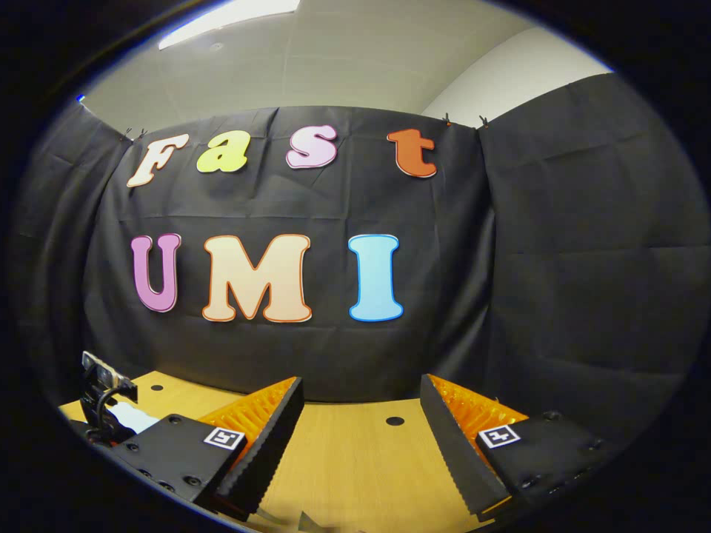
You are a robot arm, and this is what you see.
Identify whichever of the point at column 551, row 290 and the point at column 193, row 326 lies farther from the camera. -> The point at column 193, row 326
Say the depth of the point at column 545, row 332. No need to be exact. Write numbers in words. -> Fifty-three centimetres
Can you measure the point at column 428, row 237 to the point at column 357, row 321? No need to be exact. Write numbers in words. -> Thirty-nine centimetres
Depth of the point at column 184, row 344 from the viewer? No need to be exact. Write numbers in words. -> Sixty-one centimetres
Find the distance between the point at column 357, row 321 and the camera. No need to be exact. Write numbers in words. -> Seventy centimetres
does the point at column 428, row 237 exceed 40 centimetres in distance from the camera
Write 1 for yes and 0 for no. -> 1
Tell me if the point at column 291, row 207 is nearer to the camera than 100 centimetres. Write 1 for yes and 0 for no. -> 1
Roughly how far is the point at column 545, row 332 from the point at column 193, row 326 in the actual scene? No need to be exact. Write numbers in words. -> One hundred thirteen centimetres
